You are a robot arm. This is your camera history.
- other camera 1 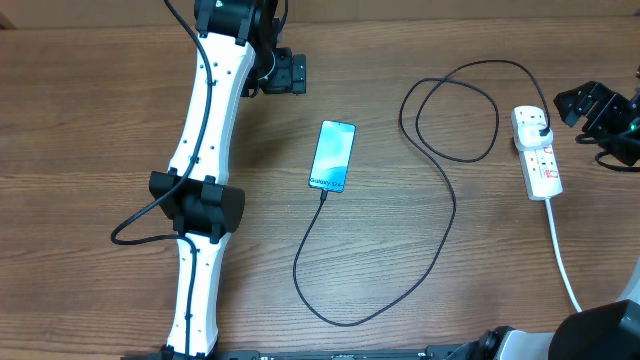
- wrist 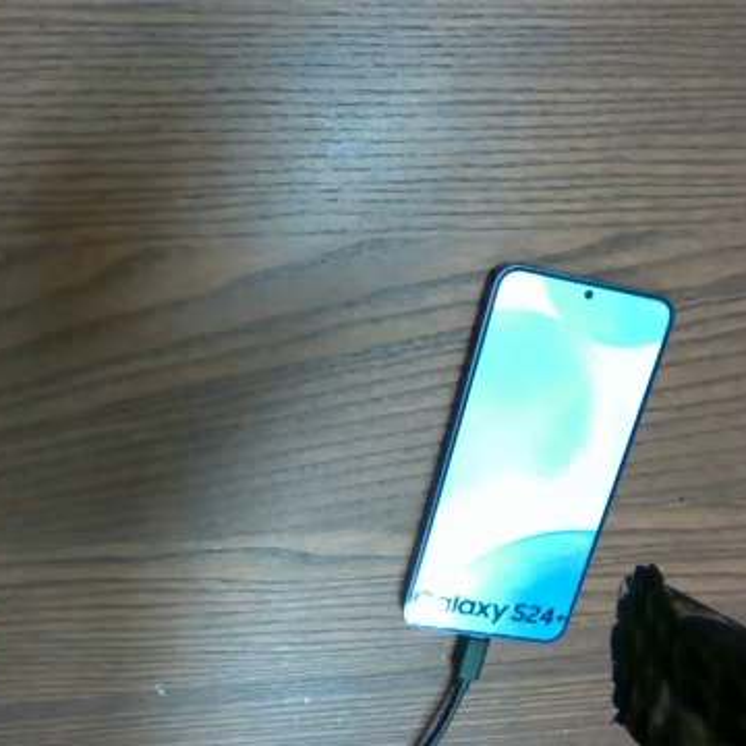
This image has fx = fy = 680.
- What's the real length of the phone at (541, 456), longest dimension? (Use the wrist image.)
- Around 158mm, longest side.
